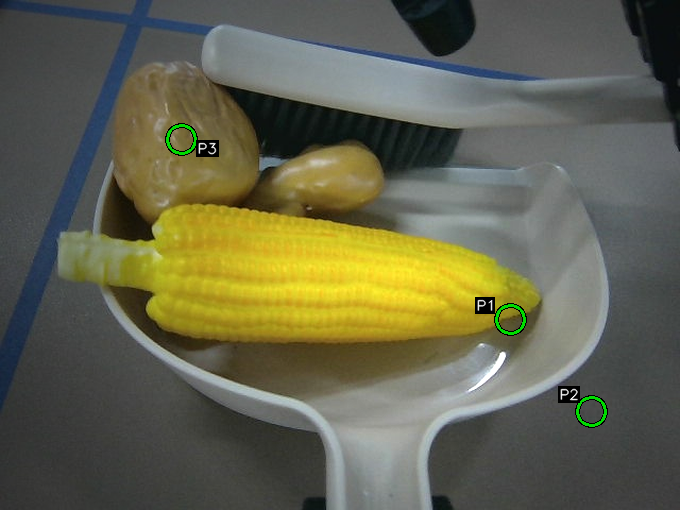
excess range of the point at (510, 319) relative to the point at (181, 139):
64 mm
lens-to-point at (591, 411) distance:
248 mm
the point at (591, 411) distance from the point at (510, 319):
61 mm
